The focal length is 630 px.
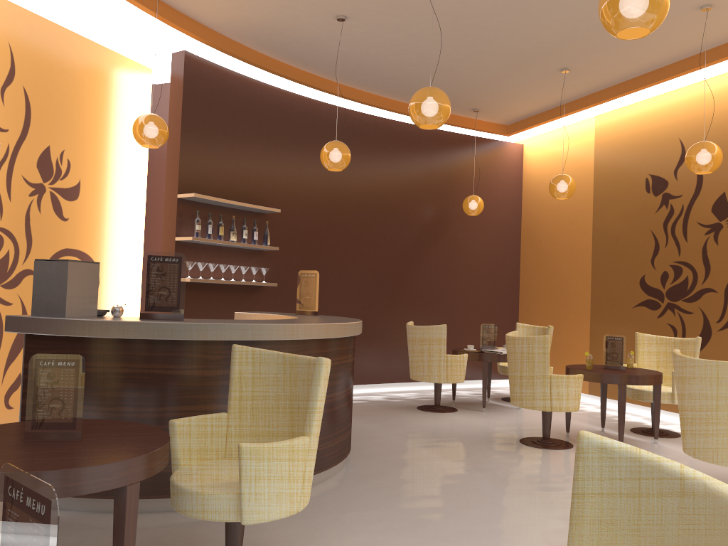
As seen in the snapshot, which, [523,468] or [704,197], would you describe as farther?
[704,197]

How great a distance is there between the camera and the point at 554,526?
366 cm

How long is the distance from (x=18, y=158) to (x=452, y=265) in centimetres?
583

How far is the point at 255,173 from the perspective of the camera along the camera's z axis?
24.4 ft

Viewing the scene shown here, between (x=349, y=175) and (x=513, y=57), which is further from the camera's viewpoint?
(x=349, y=175)

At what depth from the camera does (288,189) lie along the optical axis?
781 cm

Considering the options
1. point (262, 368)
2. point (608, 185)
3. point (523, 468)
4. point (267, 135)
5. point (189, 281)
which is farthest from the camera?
point (608, 185)

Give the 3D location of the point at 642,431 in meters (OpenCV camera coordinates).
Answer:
(2.88, 1.64, 6.53)

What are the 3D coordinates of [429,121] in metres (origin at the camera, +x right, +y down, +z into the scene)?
(0.45, -1.05, 4.35)

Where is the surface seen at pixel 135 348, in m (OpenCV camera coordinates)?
(-1.31, 0.43, 3.61)

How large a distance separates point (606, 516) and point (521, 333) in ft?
25.0

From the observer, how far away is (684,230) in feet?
23.7

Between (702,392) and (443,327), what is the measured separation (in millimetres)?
3391

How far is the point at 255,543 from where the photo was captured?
3239mm

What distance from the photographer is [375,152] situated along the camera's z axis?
8.72 m

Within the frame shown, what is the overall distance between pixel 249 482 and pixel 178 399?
50.4 inches

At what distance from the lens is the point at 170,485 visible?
8.93 ft

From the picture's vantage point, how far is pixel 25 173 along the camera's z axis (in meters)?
5.79

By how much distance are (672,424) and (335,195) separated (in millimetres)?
4861

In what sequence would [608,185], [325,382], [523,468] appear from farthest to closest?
[608,185], [523,468], [325,382]

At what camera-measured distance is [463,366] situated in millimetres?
7223

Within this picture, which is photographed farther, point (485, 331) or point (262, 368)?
point (485, 331)

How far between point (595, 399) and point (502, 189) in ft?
11.2
